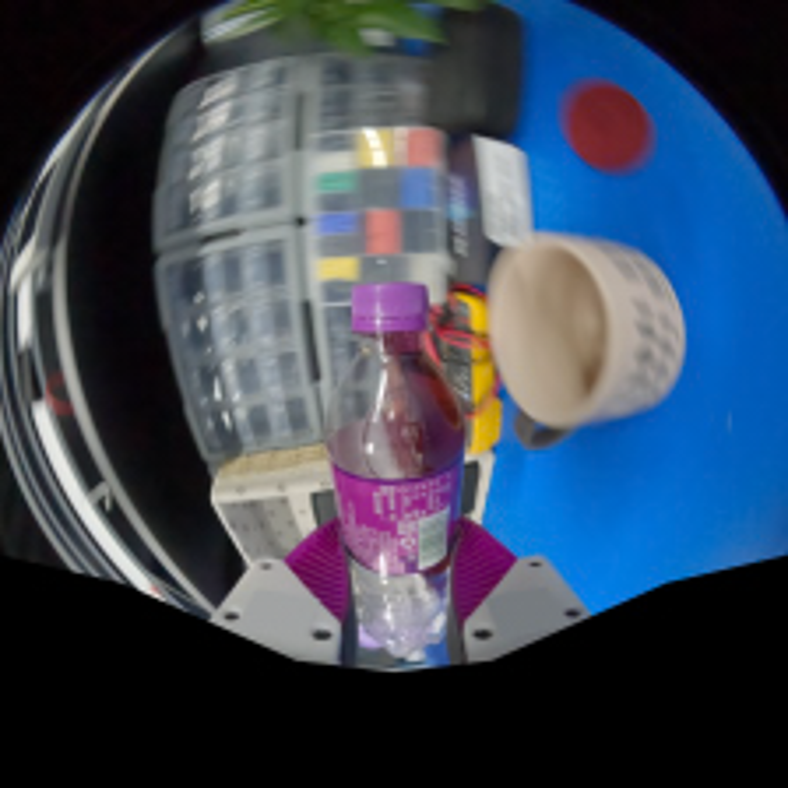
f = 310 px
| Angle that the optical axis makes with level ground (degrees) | 13 |
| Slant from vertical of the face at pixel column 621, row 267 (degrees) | 4 |
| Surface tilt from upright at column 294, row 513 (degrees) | 2 |
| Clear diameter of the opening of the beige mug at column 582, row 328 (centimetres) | 8.6 |
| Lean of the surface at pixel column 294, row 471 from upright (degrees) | 0 |
